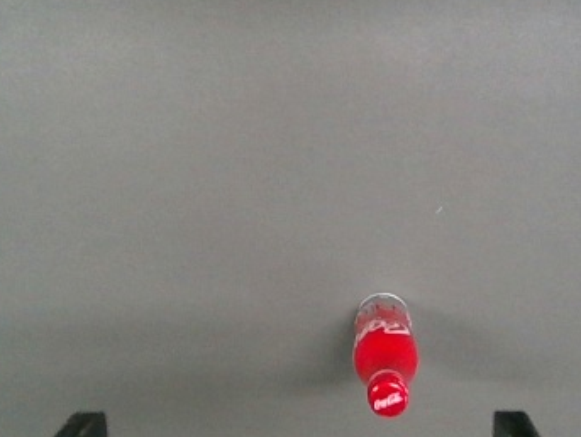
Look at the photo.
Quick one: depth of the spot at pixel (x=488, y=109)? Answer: 0.60 m
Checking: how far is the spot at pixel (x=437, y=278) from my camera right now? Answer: 0.63 m
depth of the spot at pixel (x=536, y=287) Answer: 0.62 m
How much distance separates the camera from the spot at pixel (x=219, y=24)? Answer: 0.61 m
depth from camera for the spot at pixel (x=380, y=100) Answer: 0.60 m
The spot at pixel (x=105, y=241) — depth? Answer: 0.65 m
